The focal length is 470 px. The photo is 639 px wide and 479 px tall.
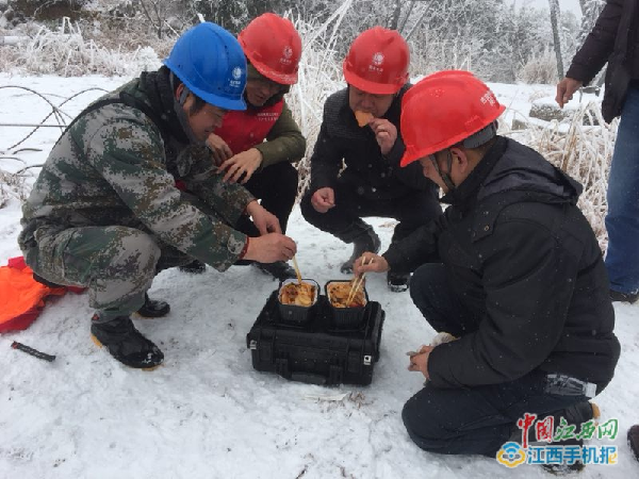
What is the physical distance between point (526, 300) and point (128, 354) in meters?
1.61

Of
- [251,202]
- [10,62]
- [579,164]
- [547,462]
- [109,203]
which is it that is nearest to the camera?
[547,462]

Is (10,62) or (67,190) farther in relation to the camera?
(10,62)

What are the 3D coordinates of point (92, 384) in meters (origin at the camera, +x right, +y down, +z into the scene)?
(-0.95, 0.61, 1.94)

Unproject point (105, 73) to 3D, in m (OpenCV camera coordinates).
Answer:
(-3.11, -2.41, 6.79)

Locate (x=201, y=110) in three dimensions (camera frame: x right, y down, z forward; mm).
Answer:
(-474, -521, 1876)

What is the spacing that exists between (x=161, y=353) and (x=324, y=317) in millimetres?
745

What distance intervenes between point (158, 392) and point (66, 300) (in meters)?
0.88

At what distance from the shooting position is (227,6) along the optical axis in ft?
28.7

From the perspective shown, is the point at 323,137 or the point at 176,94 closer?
the point at 176,94

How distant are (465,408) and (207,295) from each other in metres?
1.52

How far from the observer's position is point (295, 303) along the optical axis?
195 centimetres

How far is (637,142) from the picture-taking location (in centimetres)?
235

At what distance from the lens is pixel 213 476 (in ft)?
5.24

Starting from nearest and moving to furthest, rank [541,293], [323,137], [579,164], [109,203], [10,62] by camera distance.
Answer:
[541,293] → [109,203] → [323,137] → [579,164] → [10,62]

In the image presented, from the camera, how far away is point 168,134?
6.40 feet

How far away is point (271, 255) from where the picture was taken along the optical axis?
196 centimetres

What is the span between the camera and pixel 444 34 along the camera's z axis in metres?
12.1

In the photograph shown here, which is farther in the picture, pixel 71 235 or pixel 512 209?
pixel 71 235

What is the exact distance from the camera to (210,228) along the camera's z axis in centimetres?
187

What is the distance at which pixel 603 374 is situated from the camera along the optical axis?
60.2 inches

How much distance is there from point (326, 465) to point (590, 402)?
3.40 feet

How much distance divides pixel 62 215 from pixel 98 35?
851 cm
